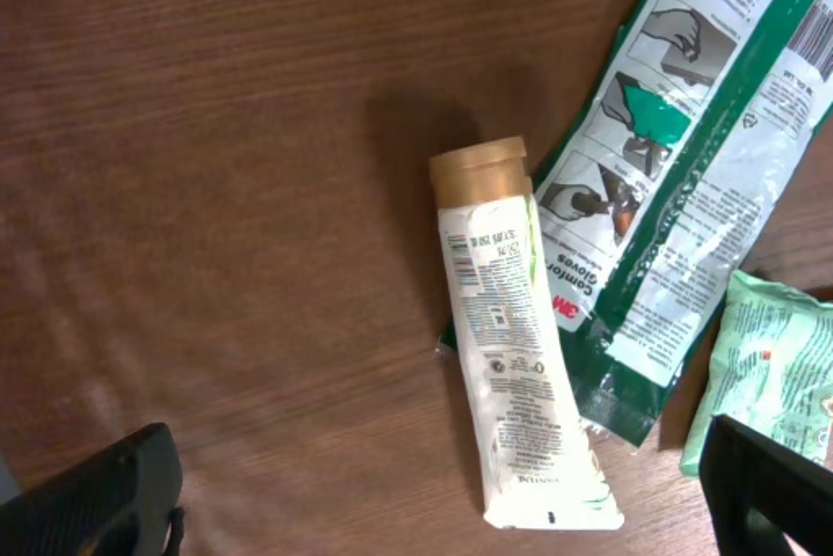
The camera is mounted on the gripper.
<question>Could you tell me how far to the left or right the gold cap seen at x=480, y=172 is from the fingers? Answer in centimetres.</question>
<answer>right: 1.7cm</answer>
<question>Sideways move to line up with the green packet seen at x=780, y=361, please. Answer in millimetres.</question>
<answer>right: 188mm</answer>
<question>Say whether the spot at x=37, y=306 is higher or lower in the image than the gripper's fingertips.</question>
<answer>higher</answer>
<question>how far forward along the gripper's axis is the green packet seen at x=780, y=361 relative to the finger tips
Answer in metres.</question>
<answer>approximately 0.169m</answer>
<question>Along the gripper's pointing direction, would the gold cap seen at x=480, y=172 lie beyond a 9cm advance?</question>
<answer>yes</answer>
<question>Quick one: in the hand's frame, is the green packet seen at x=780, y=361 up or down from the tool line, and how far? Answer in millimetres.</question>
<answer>down: 106mm</answer>
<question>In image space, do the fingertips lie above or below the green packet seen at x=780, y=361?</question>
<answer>below</answer>
